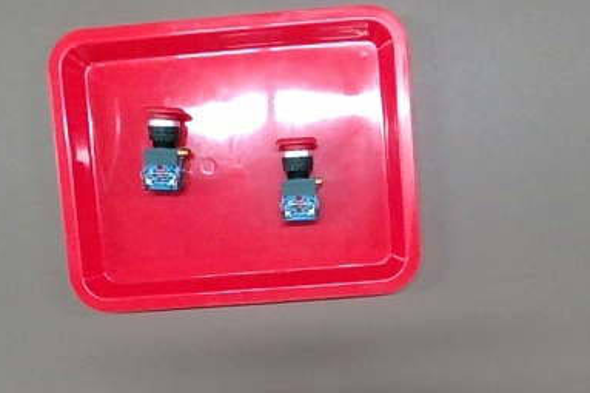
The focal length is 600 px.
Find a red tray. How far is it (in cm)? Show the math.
Position in the image: (259, 79)
Endpoints: (59, 172), (411, 147)
Size in pixels = sqrt((411 - 59)**2 + (172 - 147)**2) = 353 px
Real size ~ 32.7 cm
Depth = focal length * real size / size in pixels = 600 * 32.7 / 353 = 55.6 cm
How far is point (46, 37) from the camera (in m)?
0.57
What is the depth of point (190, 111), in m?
0.58
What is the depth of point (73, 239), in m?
0.56
